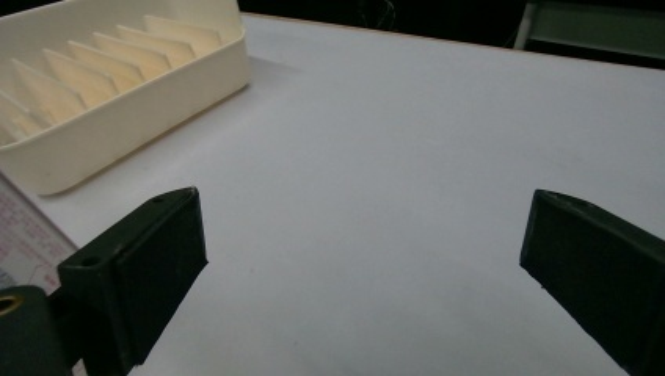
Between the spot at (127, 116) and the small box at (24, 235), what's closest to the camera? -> small box at (24, 235)
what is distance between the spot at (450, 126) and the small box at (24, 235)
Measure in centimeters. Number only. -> 27.2
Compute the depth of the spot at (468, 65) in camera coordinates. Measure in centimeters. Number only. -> 35.6
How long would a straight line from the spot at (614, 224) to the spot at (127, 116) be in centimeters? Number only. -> 29.3
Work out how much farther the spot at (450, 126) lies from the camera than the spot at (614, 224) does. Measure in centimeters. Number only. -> 20.7
